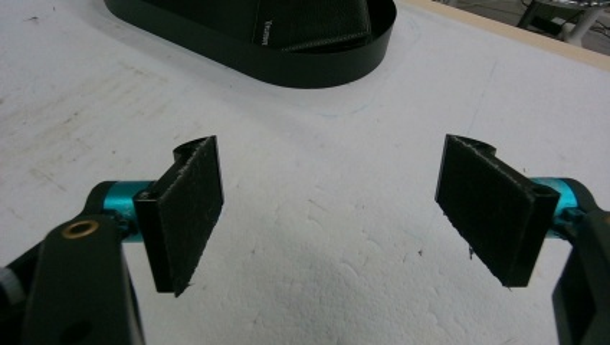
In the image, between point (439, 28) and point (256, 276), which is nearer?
point (256, 276)

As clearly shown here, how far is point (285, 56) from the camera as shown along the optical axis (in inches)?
8.55

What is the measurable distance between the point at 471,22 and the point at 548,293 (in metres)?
0.276

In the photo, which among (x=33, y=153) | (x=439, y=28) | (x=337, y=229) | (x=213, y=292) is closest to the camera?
(x=213, y=292)

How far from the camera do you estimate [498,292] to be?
0.152m

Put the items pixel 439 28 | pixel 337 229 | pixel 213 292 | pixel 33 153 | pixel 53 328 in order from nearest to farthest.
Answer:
pixel 53 328
pixel 213 292
pixel 337 229
pixel 33 153
pixel 439 28

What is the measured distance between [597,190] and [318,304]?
189mm

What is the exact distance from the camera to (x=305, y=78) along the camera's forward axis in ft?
0.753

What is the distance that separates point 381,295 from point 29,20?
1.186 feet

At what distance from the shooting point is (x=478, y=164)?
0.295 feet

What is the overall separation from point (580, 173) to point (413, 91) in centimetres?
12.1

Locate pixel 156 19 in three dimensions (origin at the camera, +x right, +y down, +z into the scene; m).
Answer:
(-0.122, -0.125, 0.254)

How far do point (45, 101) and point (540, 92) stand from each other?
0.372 m

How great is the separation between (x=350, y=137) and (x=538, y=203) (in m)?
0.144

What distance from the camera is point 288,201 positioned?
0.580 ft

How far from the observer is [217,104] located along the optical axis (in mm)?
223

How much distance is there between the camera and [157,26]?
0.852 feet

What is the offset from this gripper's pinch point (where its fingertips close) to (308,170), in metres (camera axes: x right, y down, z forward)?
(-0.006, -0.008, 0.079)

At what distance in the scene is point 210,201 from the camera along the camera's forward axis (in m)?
0.101

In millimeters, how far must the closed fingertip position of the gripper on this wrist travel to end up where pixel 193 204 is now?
47

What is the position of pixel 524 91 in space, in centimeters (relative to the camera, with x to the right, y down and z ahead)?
(17.7, -6.5, 25.0)

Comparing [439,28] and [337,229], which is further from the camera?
[439,28]

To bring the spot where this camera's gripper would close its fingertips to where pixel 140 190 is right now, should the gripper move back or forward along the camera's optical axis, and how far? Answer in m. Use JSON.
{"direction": "back", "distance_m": 0.033}

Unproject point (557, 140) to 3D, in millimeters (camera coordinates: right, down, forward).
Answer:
(178, -23, 218)

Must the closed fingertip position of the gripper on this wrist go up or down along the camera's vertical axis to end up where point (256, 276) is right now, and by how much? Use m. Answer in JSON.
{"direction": "down", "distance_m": 0.044}

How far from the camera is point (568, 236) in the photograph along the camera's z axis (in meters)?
0.075

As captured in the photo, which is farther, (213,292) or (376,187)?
(376,187)
